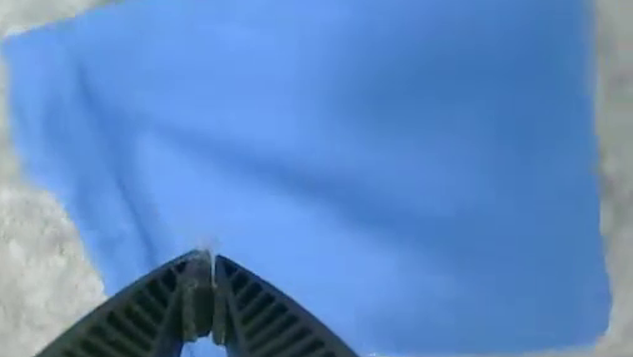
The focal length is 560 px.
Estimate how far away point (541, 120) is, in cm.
19.2
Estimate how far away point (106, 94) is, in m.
0.189
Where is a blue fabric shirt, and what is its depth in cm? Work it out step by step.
Pixel: (335, 149)
Endpoints: (30, 176), (593, 110)
Apparent size = sqrt((593 - 30)^2 + (176 - 110)^2) = 567 px
True size ≈ 19.5 cm
Distance from the camera = focal length * true size / apparent size = 560 * 19.5 / 567 = 19.3 cm
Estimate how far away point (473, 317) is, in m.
0.221
